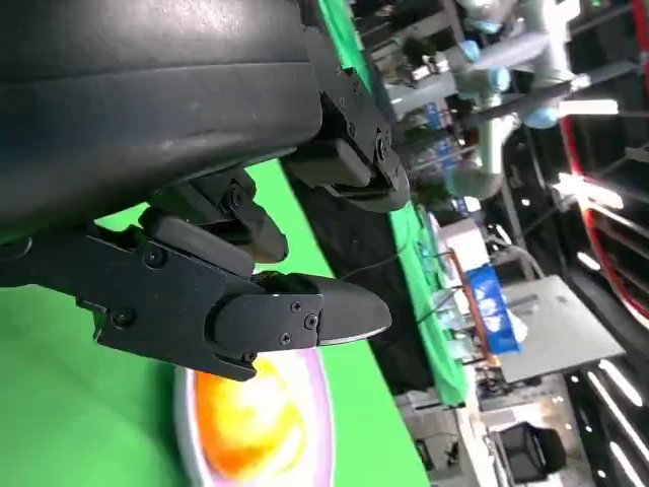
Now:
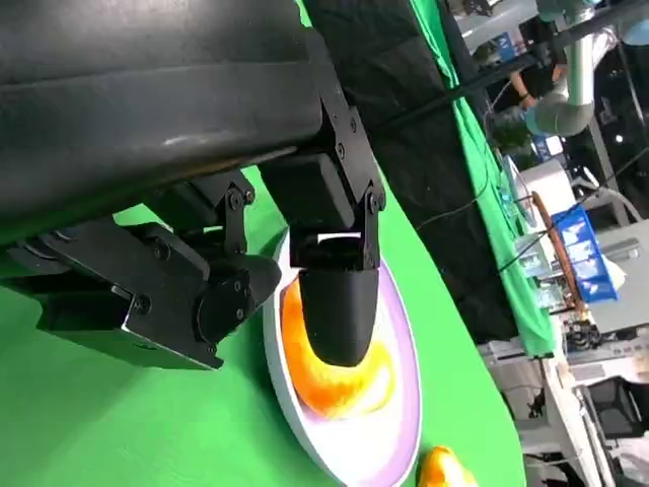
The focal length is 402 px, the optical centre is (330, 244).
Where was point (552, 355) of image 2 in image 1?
[464, 405]
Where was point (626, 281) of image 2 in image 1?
[528, 335]
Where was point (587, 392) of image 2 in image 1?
[499, 438]
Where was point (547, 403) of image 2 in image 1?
[460, 452]
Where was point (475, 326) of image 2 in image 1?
[394, 375]
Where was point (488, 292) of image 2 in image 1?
[407, 343]
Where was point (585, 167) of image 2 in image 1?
[498, 225]
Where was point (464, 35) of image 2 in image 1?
[394, 101]
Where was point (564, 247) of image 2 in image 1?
[475, 301]
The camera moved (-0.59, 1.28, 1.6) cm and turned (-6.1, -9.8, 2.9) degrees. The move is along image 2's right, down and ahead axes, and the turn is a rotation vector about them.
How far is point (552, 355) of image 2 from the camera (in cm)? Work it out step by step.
Match in image 1: (464, 405)
Lens distortion: small
Without the rotation = (464, 405) rotated by (6.1, 9.8, -2.9) degrees = (547, 358)
Disparity in x = 547 - 552 = -5 px, too small to triangulate
Estimated depth ≈ 98.2 cm
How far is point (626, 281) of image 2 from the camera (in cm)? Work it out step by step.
Match in image 1: (528, 335)
Lens distortion: small
Without the rotation = (528, 335) rotated by (6.1, 9.8, -2.9) degrees = (621, 285)
Disparity in x = 621 - 626 = -5 px, too small to triangulate
Estimated depth ≈ 125.1 cm
